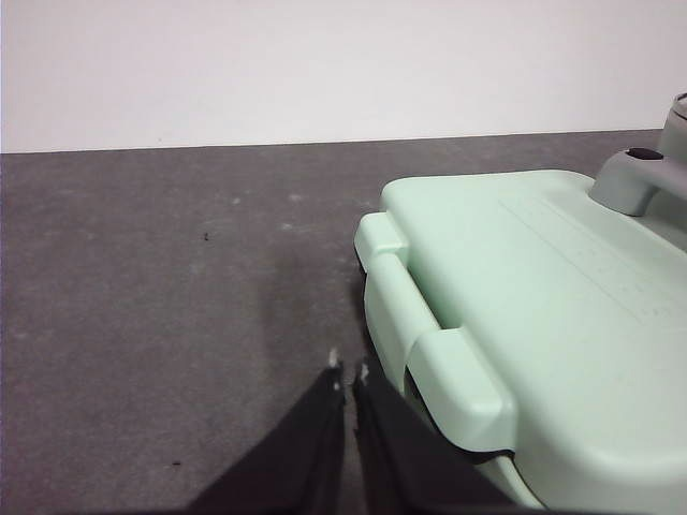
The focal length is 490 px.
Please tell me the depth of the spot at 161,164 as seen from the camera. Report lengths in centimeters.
61.3
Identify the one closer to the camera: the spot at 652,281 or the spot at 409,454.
spot at 409,454
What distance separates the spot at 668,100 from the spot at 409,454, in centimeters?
95.0
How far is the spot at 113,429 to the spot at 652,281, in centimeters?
28.6
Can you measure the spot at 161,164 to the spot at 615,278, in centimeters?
53.9
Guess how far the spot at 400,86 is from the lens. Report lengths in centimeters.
69.9
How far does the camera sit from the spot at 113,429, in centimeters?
26.2
